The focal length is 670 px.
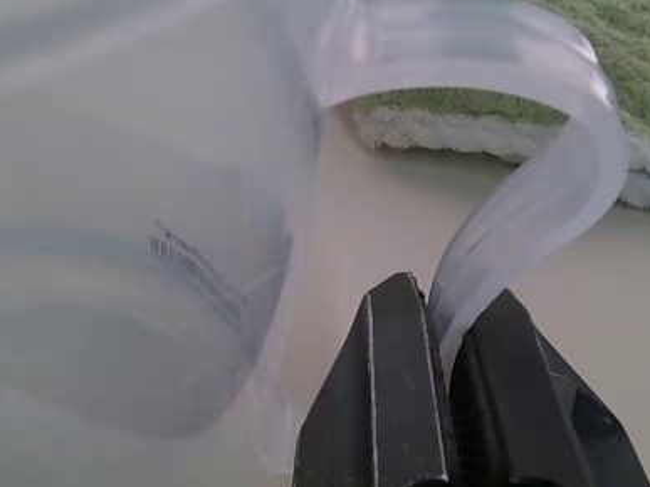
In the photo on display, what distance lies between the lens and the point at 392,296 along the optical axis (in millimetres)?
79

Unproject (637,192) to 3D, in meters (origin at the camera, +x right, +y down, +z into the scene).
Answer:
(0.094, -0.016, 0.200)

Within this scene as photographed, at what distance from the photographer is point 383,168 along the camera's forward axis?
0.628 feet

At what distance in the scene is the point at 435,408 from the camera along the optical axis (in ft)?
0.208

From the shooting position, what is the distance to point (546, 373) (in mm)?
66

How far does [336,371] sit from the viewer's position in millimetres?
70

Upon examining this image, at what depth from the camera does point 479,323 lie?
0.234 ft

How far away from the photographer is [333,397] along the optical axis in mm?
68

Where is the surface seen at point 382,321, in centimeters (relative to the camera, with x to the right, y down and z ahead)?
(0.6, 0.9, 7.5)

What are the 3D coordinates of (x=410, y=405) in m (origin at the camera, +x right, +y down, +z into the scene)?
(0.008, 0.016, 0.064)

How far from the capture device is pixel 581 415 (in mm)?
64

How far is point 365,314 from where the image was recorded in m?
0.077
